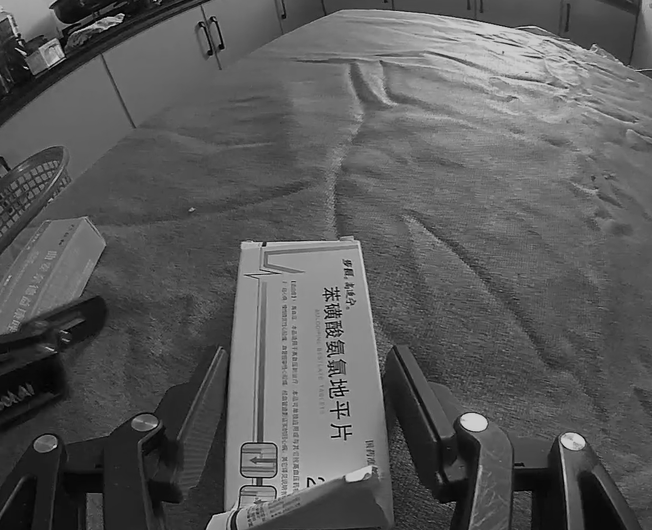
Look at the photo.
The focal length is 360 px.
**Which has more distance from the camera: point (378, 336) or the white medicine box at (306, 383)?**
point (378, 336)

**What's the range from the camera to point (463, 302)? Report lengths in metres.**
around 0.14 meters

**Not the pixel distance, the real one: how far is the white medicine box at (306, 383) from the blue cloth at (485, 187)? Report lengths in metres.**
around 0.14 meters

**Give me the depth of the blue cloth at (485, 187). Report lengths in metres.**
around 0.18 meters

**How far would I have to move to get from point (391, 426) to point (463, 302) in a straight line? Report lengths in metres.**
around 0.06 meters

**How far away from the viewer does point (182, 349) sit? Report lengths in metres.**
around 0.14 meters

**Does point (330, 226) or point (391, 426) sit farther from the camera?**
point (330, 226)

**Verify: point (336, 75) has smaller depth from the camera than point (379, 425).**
nope

